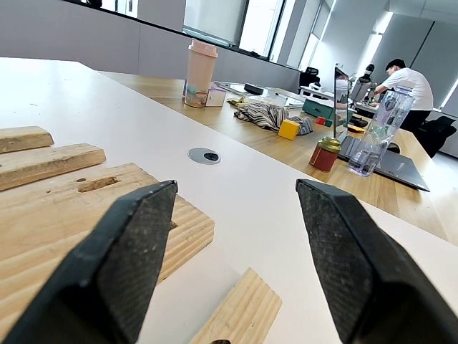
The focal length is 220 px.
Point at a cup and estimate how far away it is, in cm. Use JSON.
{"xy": [202, 53], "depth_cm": 61.5}
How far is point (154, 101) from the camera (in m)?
0.607
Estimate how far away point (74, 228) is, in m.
0.161
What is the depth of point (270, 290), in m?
0.161
